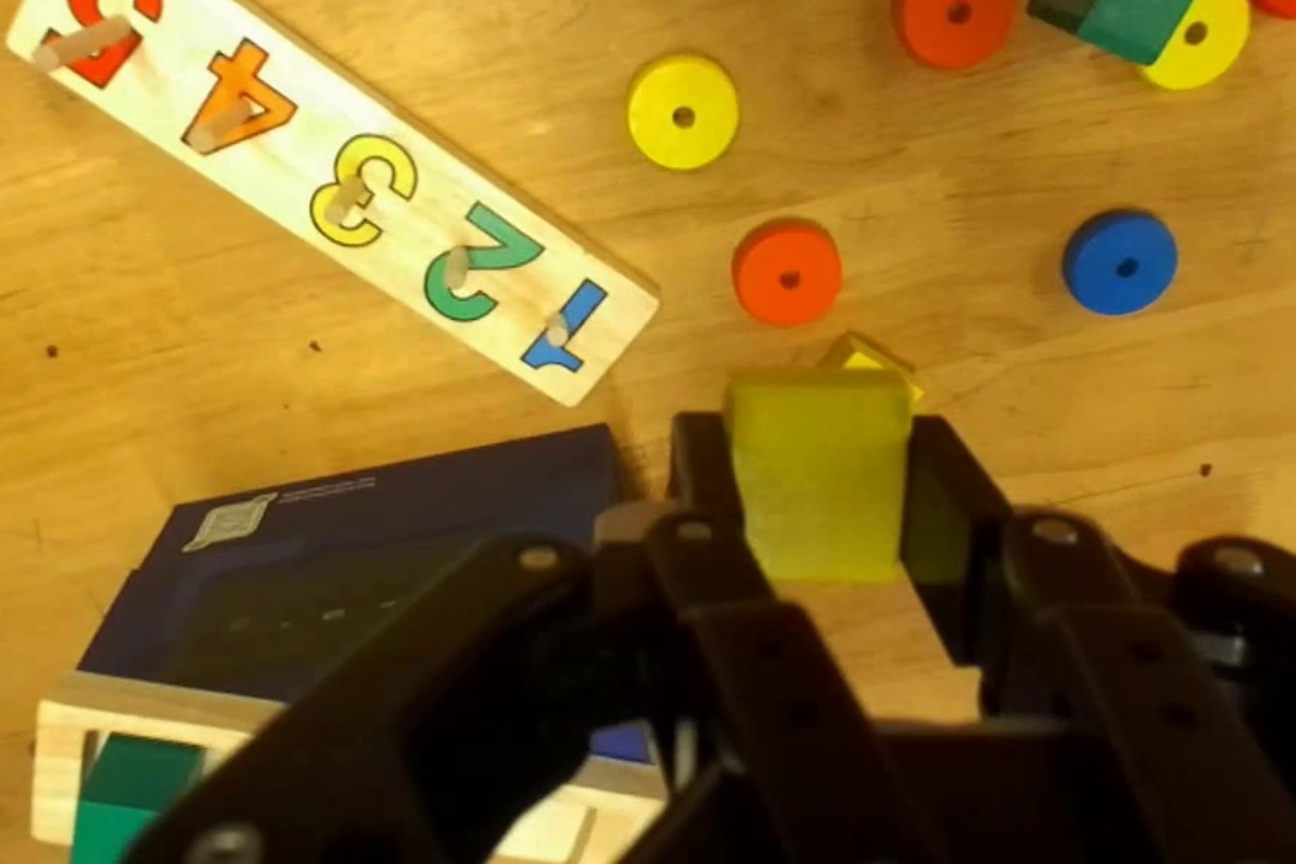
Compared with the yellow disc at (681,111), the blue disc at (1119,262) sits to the right in the photo.
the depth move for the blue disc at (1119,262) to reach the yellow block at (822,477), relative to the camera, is closer
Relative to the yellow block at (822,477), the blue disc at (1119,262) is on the right in the image.
